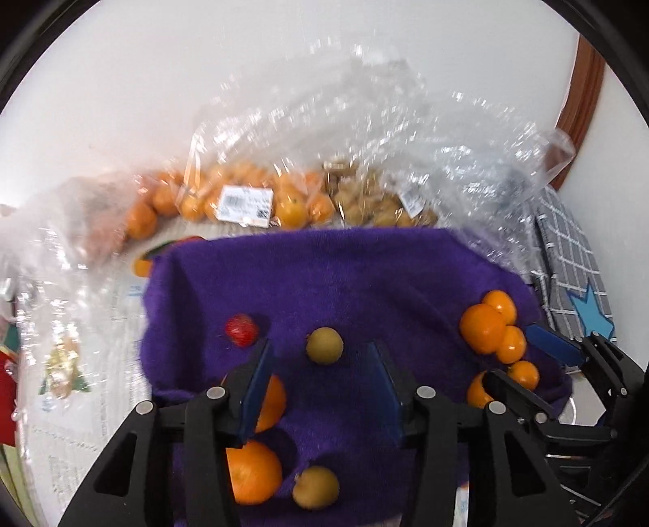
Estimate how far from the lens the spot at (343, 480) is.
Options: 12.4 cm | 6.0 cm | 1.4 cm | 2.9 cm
12.4 cm

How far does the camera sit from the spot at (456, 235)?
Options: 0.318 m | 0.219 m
0.219 m

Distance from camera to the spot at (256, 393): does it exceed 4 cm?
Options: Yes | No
Yes

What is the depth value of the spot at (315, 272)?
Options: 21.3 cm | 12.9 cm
21.3 cm

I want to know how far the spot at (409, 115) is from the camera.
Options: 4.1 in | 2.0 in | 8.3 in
8.3 in

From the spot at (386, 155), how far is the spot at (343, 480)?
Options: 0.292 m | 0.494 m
0.292 m

